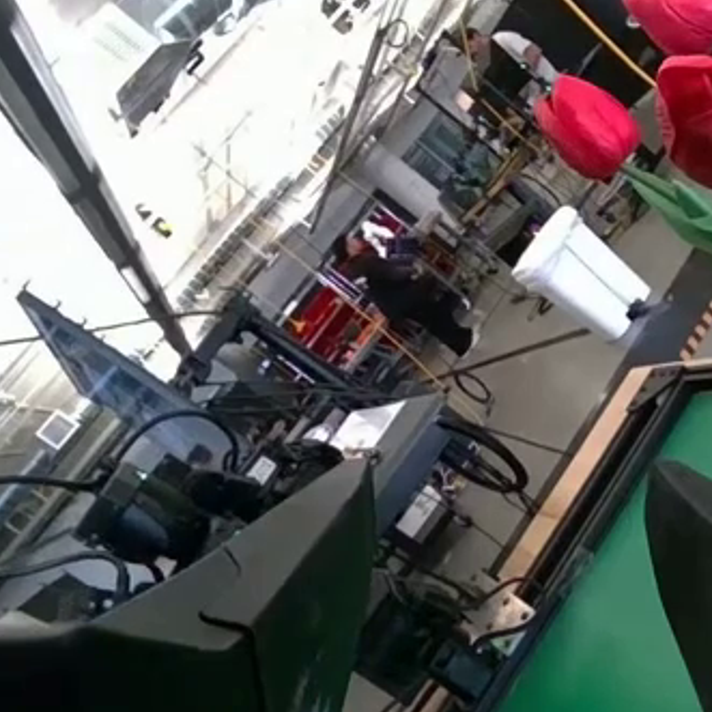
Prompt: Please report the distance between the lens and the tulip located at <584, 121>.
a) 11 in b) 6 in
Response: a

